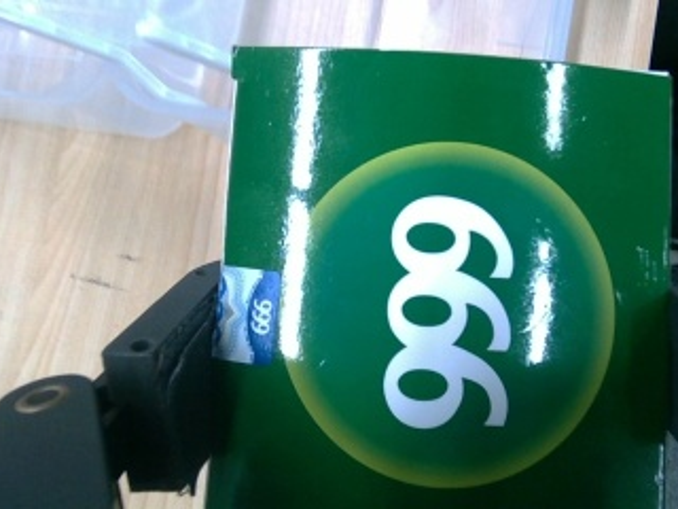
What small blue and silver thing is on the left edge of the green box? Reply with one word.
Sticker
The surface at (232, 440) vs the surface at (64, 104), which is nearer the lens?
Closer: the surface at (232, 440)
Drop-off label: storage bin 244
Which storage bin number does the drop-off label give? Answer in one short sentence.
The label gives storage bin 244.
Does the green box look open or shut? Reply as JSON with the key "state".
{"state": "shut"}
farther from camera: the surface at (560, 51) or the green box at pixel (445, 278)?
The surface at (560, 51) is the more distant one.
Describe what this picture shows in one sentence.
A glossy green box with large white digits inside a yellow-green ring is seen close up above a wood-look surface, with black gripper parts at the left and clear plastic at the top.
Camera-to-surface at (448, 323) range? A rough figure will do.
The depth is 7 cm.
